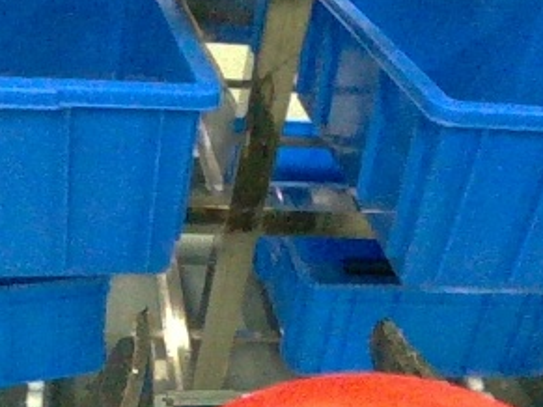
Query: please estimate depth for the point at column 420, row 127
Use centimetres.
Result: Roughly 60.6 centimetres from the viewpoint.
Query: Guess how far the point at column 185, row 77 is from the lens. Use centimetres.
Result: That's 58.3 centimetres.
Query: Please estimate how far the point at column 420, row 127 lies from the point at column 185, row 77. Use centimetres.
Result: I'd say 18.9 centimetres.
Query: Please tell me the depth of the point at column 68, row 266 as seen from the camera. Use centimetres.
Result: Around 59.0 centimetres.
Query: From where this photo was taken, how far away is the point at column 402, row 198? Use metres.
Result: I'd estimate 0.641 metres.
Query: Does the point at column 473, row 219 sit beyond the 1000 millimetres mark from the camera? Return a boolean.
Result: false
